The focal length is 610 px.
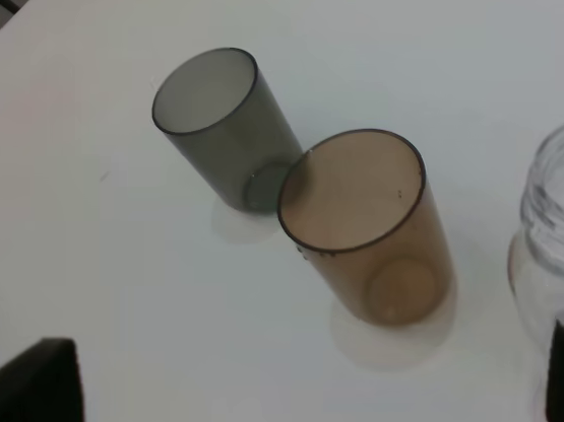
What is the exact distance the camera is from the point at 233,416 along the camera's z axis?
33.6 cm

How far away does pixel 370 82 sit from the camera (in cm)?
43.6

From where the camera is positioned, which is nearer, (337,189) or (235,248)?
(337,189)

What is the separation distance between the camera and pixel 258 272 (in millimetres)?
382

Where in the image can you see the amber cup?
(361,220)

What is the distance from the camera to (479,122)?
1.253 ft

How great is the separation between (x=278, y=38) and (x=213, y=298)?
0.765 ft

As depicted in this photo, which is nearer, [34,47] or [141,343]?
[141,343]

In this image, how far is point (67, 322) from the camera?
0.419m

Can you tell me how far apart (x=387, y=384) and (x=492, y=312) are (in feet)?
0.213

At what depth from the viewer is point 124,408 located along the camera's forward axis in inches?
14.37

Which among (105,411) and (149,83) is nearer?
(105,411)

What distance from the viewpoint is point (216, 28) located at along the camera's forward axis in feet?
1.780

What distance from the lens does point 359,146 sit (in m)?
0.284

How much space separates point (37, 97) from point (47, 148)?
0.079 m

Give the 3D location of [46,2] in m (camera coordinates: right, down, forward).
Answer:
(-0.262, -0.232, 0.691)

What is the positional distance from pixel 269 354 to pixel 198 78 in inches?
6.38

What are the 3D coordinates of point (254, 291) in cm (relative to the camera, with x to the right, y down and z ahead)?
(-1.7, 5.0, 37.5)
